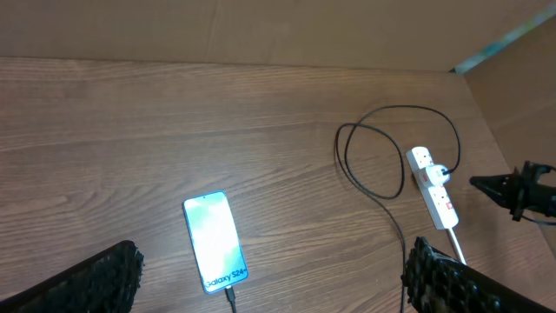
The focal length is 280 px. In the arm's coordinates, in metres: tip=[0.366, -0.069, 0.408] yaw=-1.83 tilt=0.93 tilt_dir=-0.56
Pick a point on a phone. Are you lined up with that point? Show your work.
Phone: pixel (215, 240)
Going straight down, the gripper lands at: (180, 274)
Error right in the image ~ 0.048 m
Error up in the image ~ 0.055 m
Image right, in the arm's axes = (cos(yaw), sin(yaw)) = (cos(-1.83), sin(-1.83)) = (-0.256, -0.967)
Image up, in the arm's axes = (-sin(yaw), cos(yaw)) = (0.967, -0.256)
Move = error right * image right + error up * image up = 0.048 * (-0.256, -0.967) + 0.055 * (0.967, -0.256) = (0.041, -0.060) m
New position = tip + move = (0.366, -0.069) + (0.041, -0.060) = (0.407, -0.129) m
Distance to move = sqrt(0.041**2 + (-0.060)**2) = 0.073 m
Lined up (within 0.02 m)? 0.073 >= 0.02, so no
